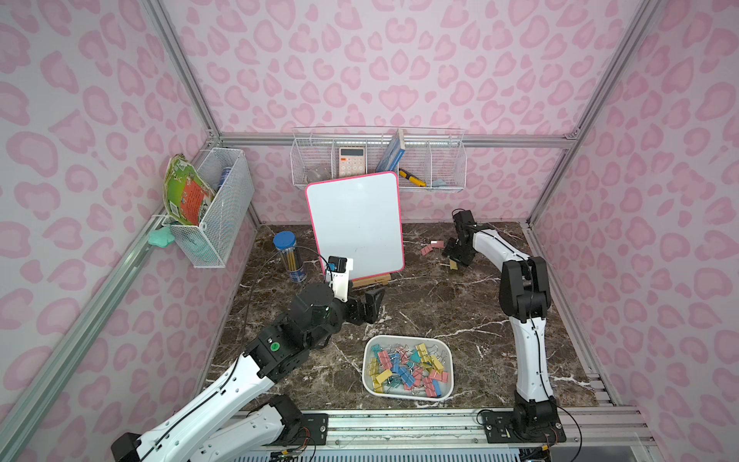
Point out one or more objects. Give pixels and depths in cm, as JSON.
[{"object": "blue binder clip", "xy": [405, 375], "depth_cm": 78.9}, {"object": "blue lid pencil tube", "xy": [285, 241], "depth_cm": 90.7}]
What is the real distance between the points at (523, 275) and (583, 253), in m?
0.481
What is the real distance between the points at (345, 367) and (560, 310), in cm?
74.6
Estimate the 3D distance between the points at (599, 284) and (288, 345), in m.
0.951
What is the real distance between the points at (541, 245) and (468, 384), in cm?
69.4
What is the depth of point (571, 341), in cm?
89.9
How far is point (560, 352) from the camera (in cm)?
87.7
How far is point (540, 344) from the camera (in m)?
0.640
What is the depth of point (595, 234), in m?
0.930
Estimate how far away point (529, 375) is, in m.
0.646
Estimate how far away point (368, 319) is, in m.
0.610
